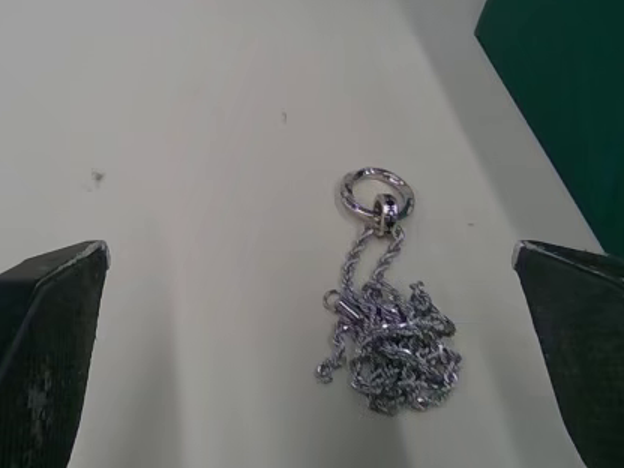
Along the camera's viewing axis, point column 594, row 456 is 8.3 centimetres out.
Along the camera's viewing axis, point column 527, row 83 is 18.9 centimetres out.
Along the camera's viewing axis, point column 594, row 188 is 16.6 centimetres out.
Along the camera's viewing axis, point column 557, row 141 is 17.9 centimetres out.
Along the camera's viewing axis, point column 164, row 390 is 12.8 centimetres out.
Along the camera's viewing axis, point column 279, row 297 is 14.6 centimetres out.
